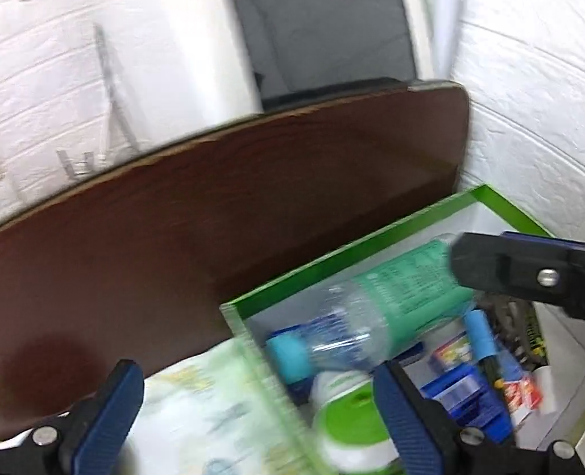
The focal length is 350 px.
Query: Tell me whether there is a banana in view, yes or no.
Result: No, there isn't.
Query: From this vantage point, how far off is the spot at pixel (197,219)? Answer in millimeters. No need to be exact. Write numbers in words.
Result: one hundred eighty-six millimetres
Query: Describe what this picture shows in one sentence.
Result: A green-rimmed box filled with assorted items, including a clear bottle with a green label, sits in front of a dark brown board, with dark gripper parts at the edges of the view and a white brick wall behind.
